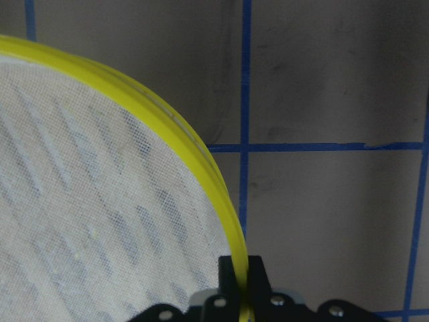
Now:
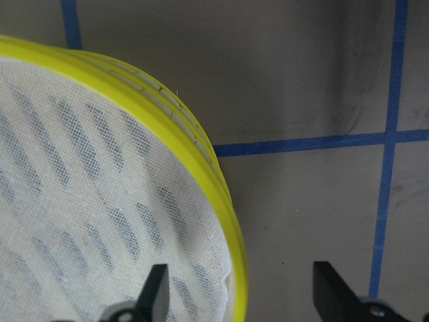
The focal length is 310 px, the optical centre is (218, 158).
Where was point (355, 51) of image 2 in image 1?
[215, 89]
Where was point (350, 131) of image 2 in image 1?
[215, 142]
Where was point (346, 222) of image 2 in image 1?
hidden
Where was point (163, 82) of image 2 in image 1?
hidden
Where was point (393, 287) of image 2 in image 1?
hidden
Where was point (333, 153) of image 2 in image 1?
hidden
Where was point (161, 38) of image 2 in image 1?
hidden
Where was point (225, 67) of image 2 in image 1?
hidden
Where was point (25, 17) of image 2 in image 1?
hidden
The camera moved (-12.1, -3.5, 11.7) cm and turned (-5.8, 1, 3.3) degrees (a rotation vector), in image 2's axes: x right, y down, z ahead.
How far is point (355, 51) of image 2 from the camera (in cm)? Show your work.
In image 1: (215, 89)
Lens distortion: small
With the camera's turn undone = (215, 89) rotated by (5.8, -1, -3.3) degrees = (204, 56)
Parallax in x = 204 - 355 = -151 px
Pixels from centre = 204 - 218 = -14 px
Depth = (focal length * move right - pixels from centre * move ahead) / parallax = (310 * (-12.1) - (-14) * 11.7) / (-151) = (-3751 - (-163.8)) / (-151) = -3587.2 / (-151) = 23.8 cm
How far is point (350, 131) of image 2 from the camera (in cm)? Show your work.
In image 1: (215, 142)
Lens distortion: small
With the camera's turn undone = (215, 142) rotated by (5.8, -1, -3.3) degrees = (208, 111)
Parallax in x = 208 - 350 = -142 px
Pixels from centre = 208 - 218 = -10 px
Depth = (focal length * move right - pixels from centre * move ahead) / parallax = (310 * (-12.1) - (-10) * 11.7) / (-142) = (-3751 - (-117)) / (-142) = -3634 / (-142) = 25.6 cm
